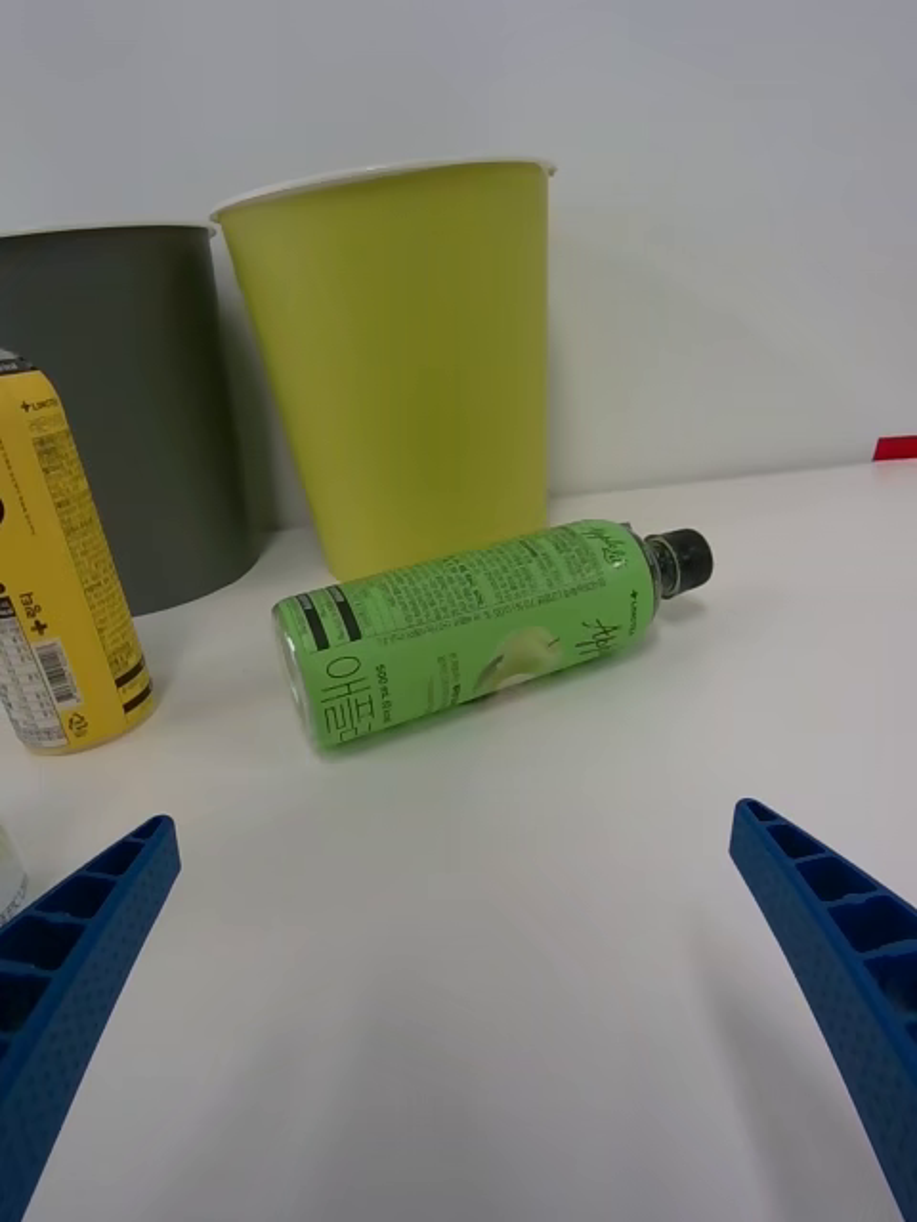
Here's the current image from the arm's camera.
Operator: Filling the blank in 'the yellow-labelled bottle located at column 58, row 566 is to the ___ of the green plastic bottle located at column 486, row 627', which word makes it true, right or left?
Robot: left
Operator: Asked which side of the green plastic bottle located at column 486, row 627 the yellow-labelled bottle located at column 58, row 566 is on, which answer would be a lie, left or right?
Robot: right
